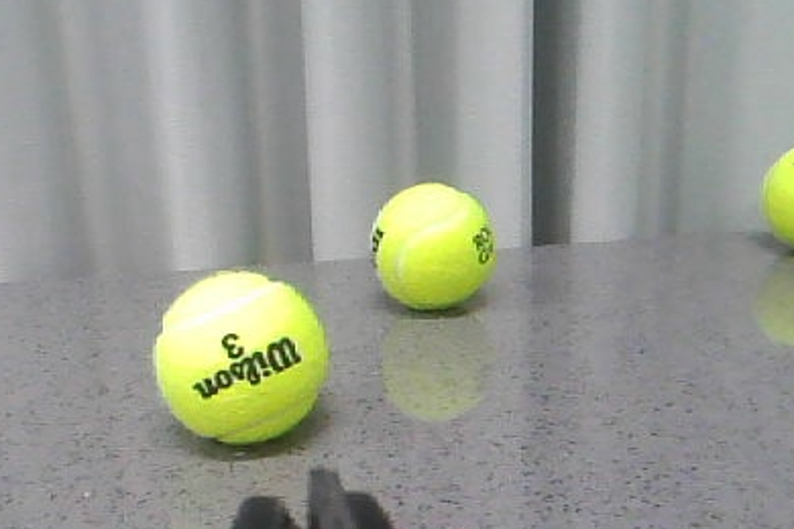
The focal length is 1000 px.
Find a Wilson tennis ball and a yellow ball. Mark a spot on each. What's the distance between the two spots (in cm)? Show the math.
Wilson tennis ball: at (430, 241), depth ≈ 51.9 cm
Yellow ball: at (241, 353), depth ≈ 36.8 cm
Offset in the image plane ≈ 10.5 cm
Depth offset = 51.9 − 36.8 = 15.1 cm
Distance = √(offset in the image plane² + depth offset²) = √(10.5² + 15.1²) = 18.4 cm
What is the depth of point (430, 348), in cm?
49.5
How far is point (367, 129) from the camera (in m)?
0.66
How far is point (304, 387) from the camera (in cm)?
38.1
